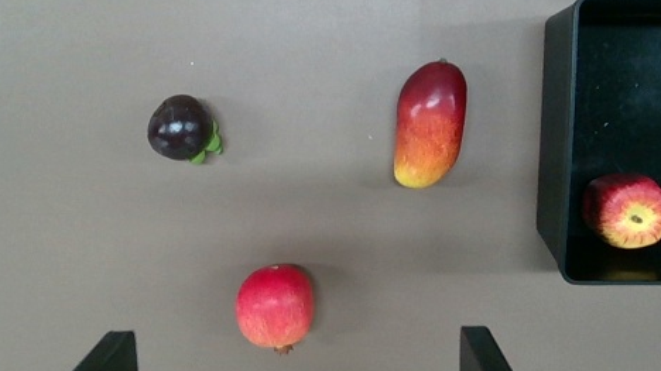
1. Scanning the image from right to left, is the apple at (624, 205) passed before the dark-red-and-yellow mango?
yes
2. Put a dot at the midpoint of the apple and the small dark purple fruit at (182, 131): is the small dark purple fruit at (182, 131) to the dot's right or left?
left
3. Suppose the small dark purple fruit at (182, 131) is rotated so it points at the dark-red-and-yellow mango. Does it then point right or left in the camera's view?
right
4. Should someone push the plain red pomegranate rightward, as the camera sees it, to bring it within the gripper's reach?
yes
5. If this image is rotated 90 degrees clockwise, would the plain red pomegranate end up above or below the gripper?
above
